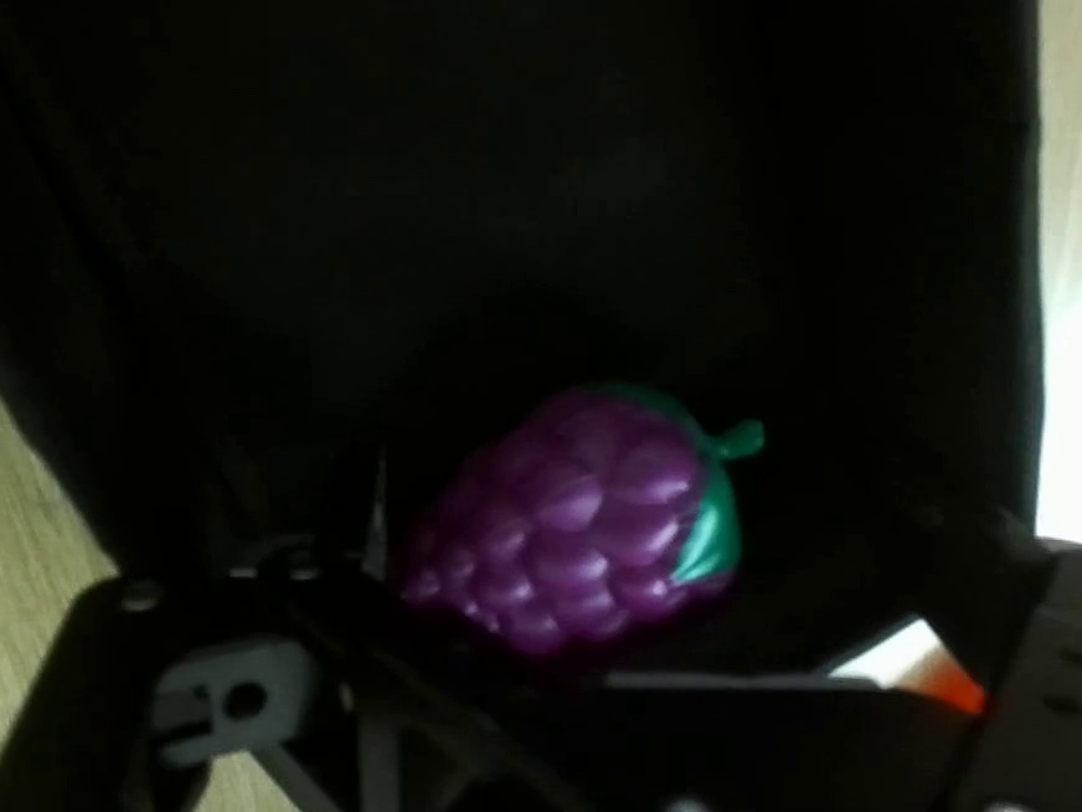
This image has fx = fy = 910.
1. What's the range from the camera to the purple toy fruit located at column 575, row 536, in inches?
6.6 inches, roughly.
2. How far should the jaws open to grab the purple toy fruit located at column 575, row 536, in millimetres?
Best guess: 56 millimetres.
